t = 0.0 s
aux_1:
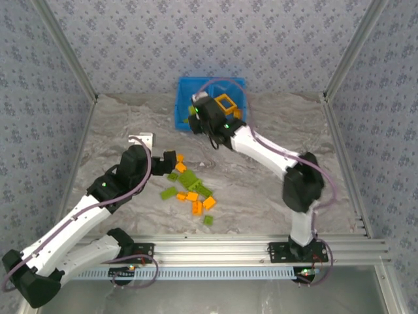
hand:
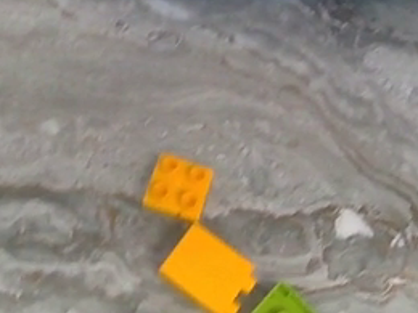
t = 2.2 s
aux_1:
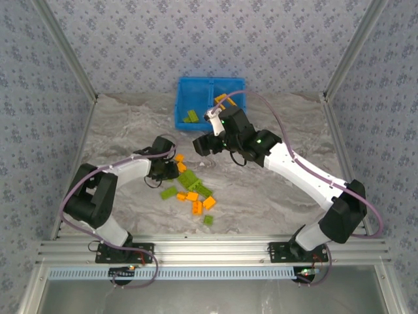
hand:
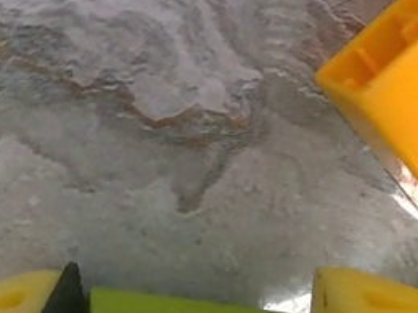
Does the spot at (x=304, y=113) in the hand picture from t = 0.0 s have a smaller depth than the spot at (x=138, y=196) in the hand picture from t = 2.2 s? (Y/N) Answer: N.
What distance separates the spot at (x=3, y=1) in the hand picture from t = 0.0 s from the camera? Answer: 394 millimetres.
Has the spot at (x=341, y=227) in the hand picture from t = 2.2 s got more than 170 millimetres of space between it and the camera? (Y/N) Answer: N.
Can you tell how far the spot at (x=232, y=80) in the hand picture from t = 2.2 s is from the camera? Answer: 92 millimetres.
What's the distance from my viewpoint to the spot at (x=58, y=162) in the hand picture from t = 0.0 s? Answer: 354 millimetres.
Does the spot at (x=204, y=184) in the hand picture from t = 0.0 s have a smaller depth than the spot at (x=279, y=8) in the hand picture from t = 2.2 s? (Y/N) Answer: N.
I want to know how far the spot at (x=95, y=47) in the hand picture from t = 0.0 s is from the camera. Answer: 390 millimetres.
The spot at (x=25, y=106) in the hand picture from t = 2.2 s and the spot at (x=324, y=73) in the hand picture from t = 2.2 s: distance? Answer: 43 millimetres.
